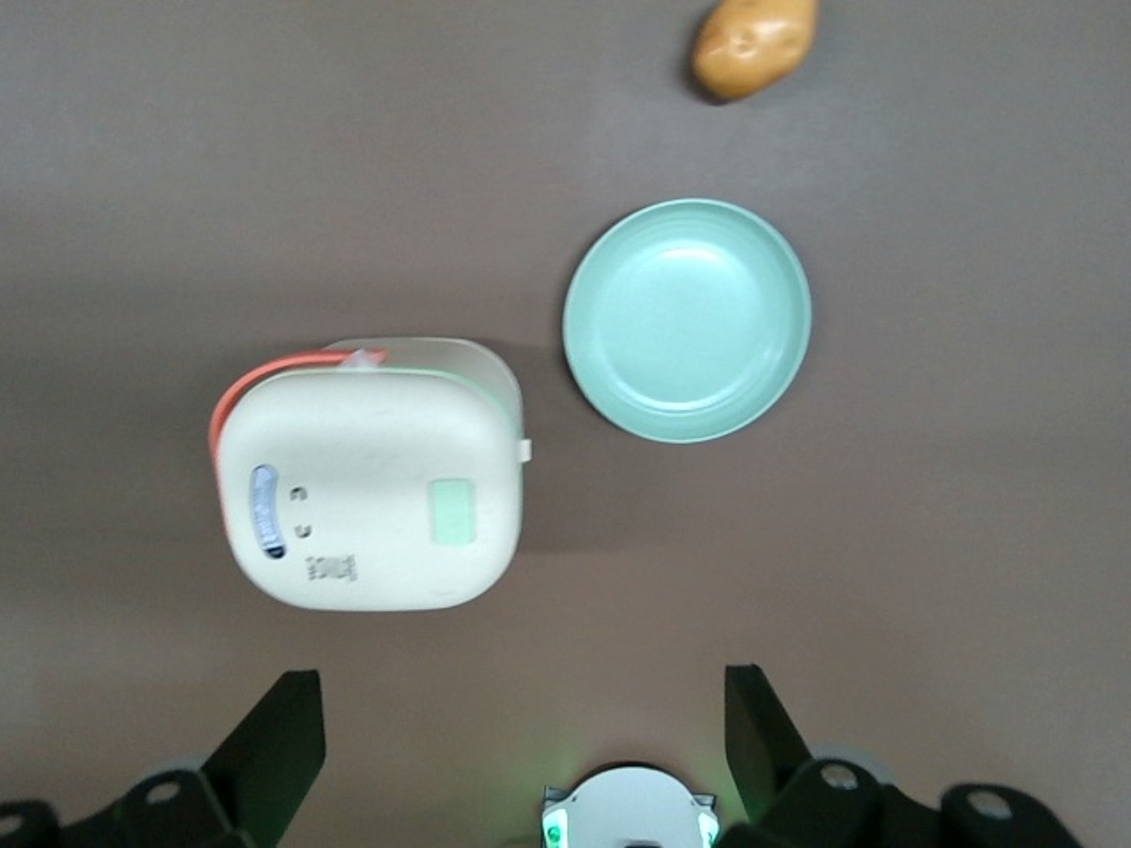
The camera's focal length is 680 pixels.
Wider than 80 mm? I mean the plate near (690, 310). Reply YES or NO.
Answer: YES.
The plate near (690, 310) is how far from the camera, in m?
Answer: 0.568 m.
